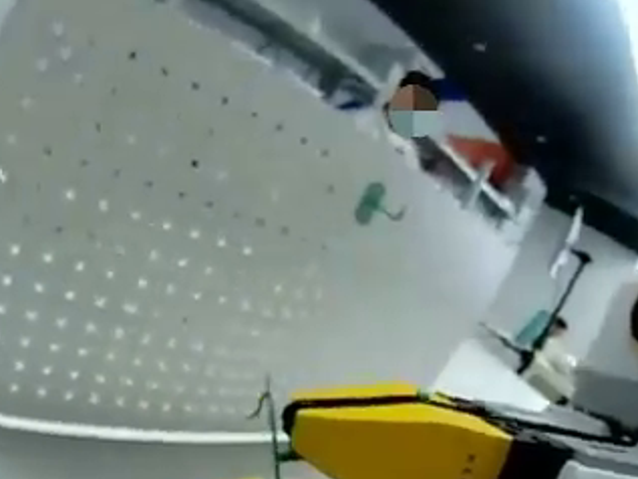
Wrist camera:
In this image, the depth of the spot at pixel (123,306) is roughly 314 mm.
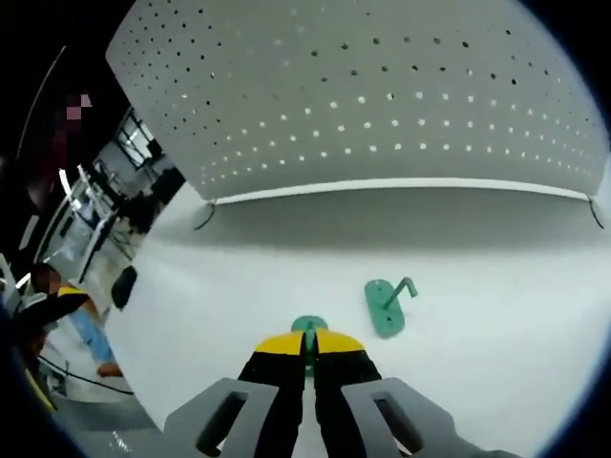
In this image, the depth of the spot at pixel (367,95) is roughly 137 mm.
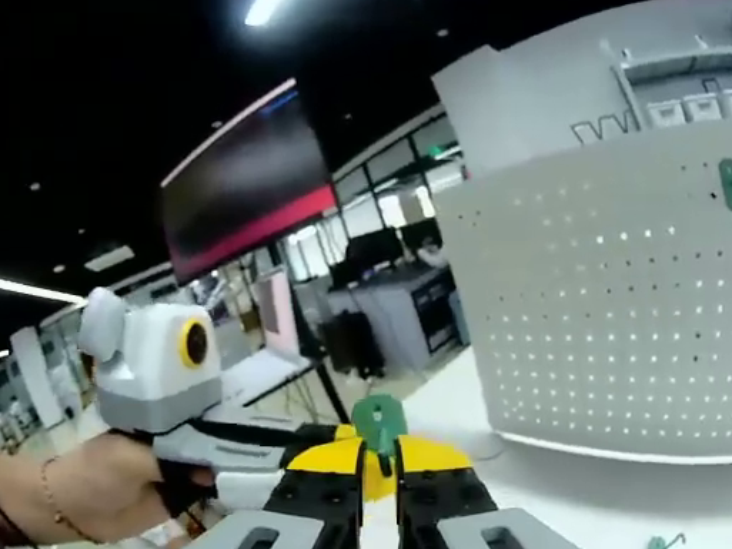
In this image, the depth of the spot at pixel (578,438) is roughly 277 mm.
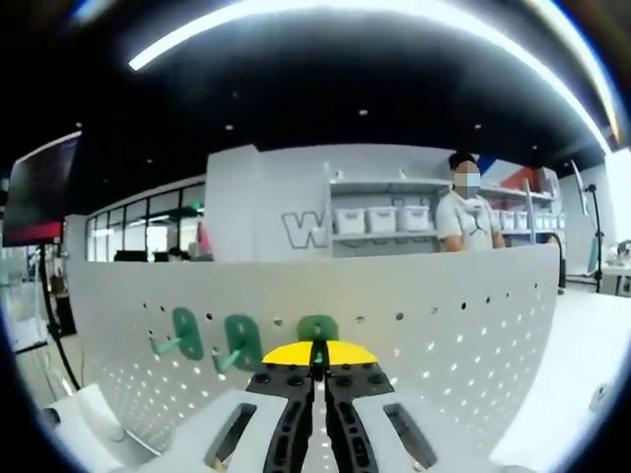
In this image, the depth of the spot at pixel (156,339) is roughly 129 mm.
